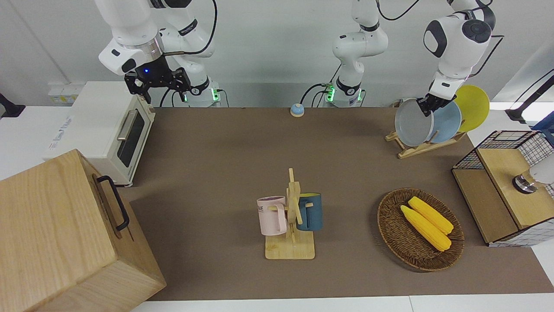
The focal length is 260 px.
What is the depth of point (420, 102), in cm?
90.2
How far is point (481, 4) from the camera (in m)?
0.75
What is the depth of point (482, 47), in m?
0.68
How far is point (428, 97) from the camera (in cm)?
88.4
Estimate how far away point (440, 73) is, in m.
0.78
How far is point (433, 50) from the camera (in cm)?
76.6
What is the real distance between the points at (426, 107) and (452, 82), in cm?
16.9
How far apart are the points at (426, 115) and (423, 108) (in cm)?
6.1
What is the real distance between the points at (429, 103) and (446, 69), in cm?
16.3
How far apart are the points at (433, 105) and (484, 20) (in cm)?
26.8
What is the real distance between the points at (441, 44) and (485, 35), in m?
0.10
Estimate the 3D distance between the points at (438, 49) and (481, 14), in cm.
13.9
